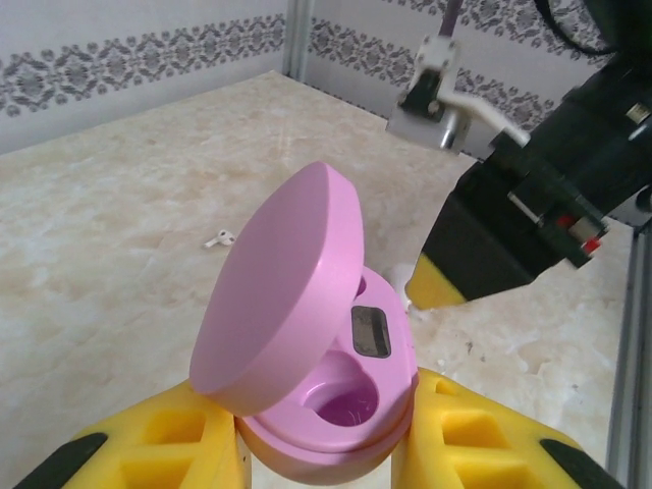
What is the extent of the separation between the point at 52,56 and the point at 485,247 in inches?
22.49

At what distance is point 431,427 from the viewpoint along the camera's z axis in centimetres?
6.5

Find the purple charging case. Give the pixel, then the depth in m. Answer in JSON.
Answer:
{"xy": [341, 448], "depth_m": 0.068}

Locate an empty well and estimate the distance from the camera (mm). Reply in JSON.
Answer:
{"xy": [352, 401], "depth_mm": 83}

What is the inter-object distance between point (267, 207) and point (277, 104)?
675mm

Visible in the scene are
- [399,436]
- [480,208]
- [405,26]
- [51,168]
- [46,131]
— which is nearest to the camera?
[399,436]

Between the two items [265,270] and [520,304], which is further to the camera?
[520,304]

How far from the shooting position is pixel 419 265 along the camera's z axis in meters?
0.22

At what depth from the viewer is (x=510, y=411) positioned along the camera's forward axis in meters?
0.07

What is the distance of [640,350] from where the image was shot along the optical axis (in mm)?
419

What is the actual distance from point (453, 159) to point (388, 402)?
2.142 ft

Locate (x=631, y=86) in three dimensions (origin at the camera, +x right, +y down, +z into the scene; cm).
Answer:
(13.7, -7.1, 17.4)

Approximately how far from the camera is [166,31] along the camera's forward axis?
2.007 feet

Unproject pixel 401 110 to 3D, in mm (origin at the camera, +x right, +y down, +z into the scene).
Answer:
(47, -77, 225)

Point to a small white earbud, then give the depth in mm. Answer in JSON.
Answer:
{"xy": [218, 239], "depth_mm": 429}

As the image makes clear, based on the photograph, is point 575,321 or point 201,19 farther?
point 201,19

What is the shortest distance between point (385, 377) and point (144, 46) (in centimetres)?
66.8

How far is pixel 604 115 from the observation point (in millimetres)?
178

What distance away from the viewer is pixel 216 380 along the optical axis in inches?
2.45

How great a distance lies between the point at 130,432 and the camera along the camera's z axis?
63mm
